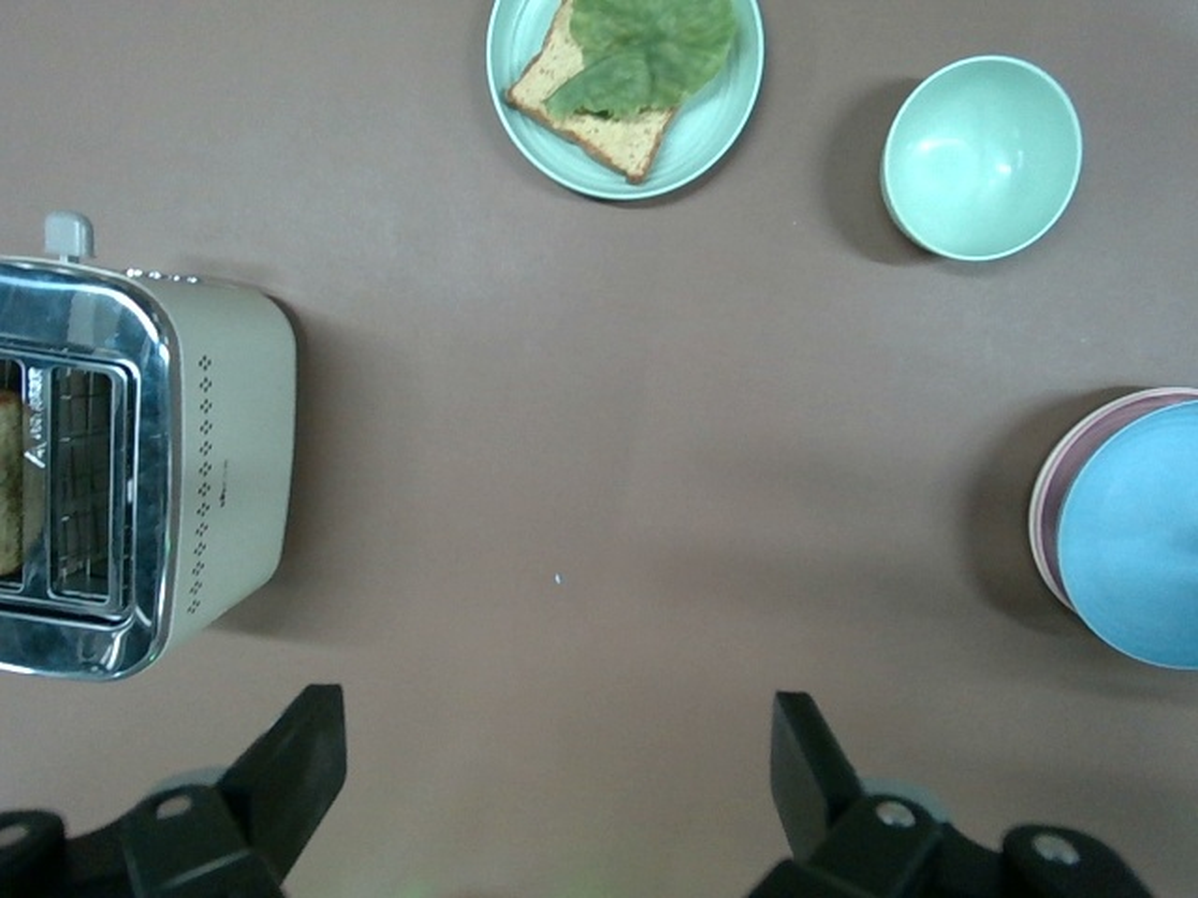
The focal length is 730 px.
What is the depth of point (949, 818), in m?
0.628
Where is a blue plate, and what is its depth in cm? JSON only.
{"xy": [1129, 519], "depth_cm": 56.3}
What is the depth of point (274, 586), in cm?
61.1
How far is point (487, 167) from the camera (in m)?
0.552
